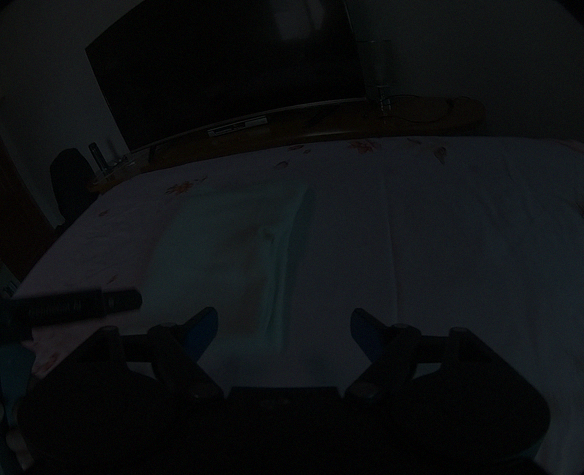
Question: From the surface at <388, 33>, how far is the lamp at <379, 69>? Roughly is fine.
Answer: roughly 209 millimeters

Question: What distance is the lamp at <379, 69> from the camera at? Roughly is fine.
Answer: That's 842 millimeters.

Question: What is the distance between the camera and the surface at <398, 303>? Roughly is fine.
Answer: I'd estimate 235 millimeters.

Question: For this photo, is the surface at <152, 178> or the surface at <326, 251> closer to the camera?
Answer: The surface at <326, 251> is the nearer one.

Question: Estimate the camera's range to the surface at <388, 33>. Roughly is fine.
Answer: The surface at <388, 33> sits about 802 millimeters away.

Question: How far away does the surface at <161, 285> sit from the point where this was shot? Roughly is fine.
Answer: I'd estimate 296 millimeters.

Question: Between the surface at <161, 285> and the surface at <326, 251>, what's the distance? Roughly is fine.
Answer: About 198 millimeters, straight-line.

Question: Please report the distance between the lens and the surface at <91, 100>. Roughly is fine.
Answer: About 1327 millimeters.

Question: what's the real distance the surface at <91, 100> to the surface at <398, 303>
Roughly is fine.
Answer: About 2125 millimeters apart.

